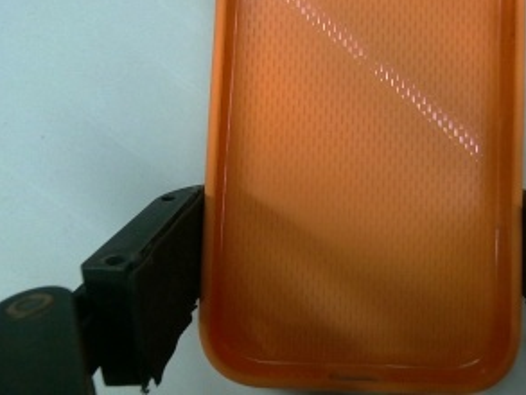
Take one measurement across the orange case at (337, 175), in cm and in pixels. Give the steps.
Physical size ≈ 6.7 cm
Endpoints: (207, 173), (519, 178)
Size in pixels = √((519 - 207)² + (178 - 173)²) = 312 px
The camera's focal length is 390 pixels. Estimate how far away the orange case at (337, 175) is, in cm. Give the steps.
Depth = focal length × physical size / size in pixels = 390 × 6.7 / 312 = 8.4 cm
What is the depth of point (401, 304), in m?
0.086
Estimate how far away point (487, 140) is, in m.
0.087
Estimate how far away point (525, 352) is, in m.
0.084
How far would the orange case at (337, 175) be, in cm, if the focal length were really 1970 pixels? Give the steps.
Depth = focal length × physical size / size in pixels = 1970 × 6.7 / 312 = 42.3 cm
